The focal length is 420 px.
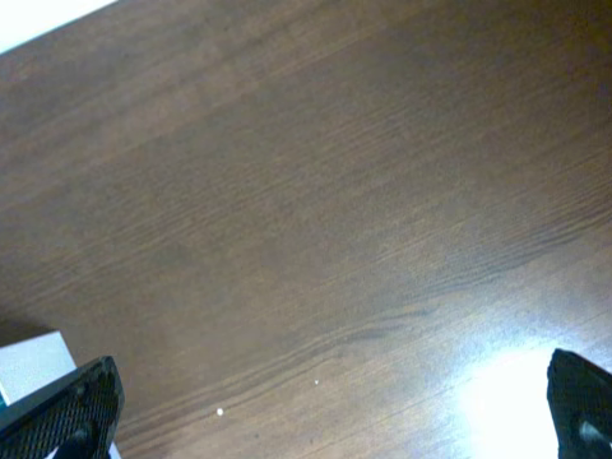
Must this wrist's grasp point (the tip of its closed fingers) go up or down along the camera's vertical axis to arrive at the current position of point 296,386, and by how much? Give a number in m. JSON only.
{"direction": "down", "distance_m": 0.117}

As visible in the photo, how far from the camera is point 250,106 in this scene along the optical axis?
41.6 centimetres

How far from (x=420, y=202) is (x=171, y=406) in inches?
12.31

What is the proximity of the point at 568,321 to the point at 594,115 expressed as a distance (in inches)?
8.26

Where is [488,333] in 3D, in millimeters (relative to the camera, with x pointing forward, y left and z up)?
(397, -179, -101)

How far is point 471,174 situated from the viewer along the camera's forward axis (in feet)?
1.33

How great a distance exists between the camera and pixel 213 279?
0.41 metres

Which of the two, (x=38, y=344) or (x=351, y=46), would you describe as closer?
(x=38, y=344)

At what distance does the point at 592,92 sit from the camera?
408 millimetres

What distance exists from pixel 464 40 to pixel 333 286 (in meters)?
0.28

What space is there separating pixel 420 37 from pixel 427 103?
0.07 meters

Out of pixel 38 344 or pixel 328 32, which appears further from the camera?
pixel 328 32

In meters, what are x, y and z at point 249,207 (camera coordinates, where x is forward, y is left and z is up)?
(0.410, 0.055, 0.022)

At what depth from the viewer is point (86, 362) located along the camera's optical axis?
406 millimetres

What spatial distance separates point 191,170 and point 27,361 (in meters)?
0.22

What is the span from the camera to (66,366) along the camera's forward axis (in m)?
0.40

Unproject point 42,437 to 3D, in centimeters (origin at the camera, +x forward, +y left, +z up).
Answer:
(6.6, 4.1, -3.3)

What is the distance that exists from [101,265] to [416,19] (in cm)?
40.1

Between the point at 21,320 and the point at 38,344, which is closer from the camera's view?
the point at 38,344

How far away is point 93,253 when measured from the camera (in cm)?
41.2

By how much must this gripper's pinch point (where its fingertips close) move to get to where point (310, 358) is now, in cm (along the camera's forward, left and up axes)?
(30.6, -0.2, -9.1)

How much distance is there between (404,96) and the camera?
413mm

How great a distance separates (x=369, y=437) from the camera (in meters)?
0.40

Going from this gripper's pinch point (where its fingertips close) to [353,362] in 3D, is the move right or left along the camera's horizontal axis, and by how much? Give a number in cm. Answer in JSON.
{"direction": "right", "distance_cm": 4.4}

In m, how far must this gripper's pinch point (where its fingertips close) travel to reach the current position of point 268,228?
0.32
